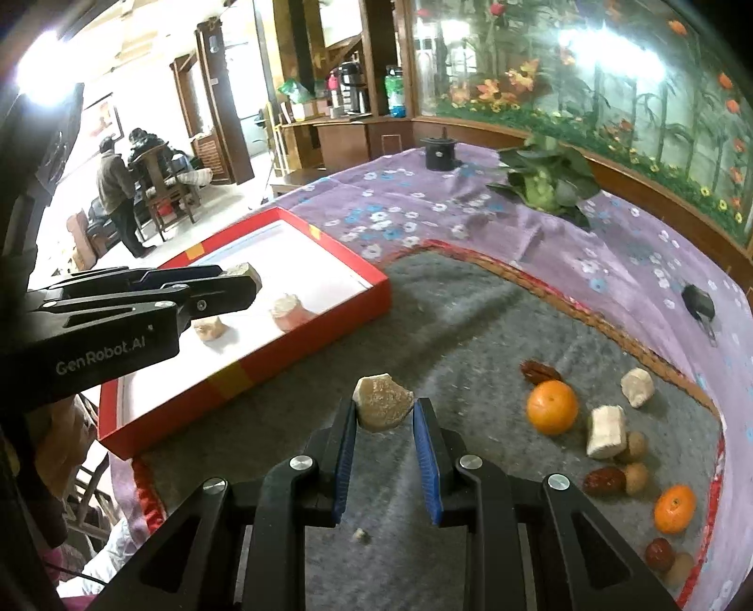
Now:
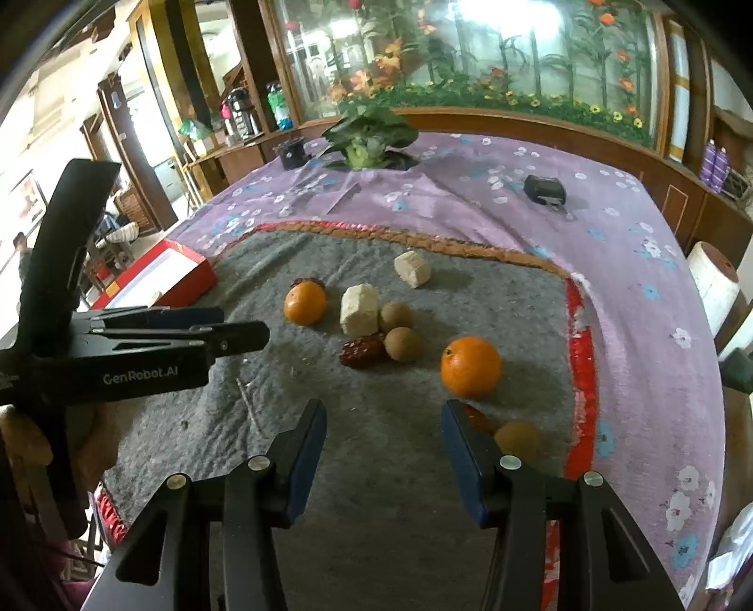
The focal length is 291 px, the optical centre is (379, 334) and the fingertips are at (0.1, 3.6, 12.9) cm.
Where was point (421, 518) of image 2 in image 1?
out of view
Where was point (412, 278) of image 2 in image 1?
[638, 399]
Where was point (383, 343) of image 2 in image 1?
[626, 479]
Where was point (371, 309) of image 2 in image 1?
[623, 441]
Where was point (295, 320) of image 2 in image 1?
[541, 428]
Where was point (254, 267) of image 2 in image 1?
[449, 308]
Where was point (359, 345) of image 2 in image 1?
[610, 480]
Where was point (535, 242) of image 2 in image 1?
[698, 369]
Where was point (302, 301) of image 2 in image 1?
[565, 411]
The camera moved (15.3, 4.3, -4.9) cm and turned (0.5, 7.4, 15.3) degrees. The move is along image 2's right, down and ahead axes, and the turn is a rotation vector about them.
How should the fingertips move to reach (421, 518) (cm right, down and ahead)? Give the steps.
In image 1: out of view, so can't triangulate
Depth by eye ≈ 12.4 cm
Right of the camera ≈ 2.1 cm
Down from the camera ≈ 9.3 cm
Offset = (right, down, depth) − fingertips = (2.1, 9.3, 12.4) − (0.1, 3.6, 12.9) = (2.0, 5.7, -0.5) cm
If I closed now, would that point be between the fingertips? no
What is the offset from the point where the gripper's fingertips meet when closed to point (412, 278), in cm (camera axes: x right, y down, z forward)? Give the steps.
In image 1: (638, 399)
Lens distortion: too large to triangulate
Depth by eye ≈ 22.0 cm
Right of the camera = (x − centre x) × depth / focal length = (412 − 379) × 22.0 / 291 = 2.5 cm
Down from the camera = (y − centre y) × depth / focal length = (278 − 334) × 22.0 / 291 = -4.2 cm
Offset = (right, down, depth) − fingertips = (2.5, -4.2, 22.0) − (0.1, 3.6, 12.9) = (2.4, -7.8, 9.1) cm
If I closed now, would that point be between the fingertips? no
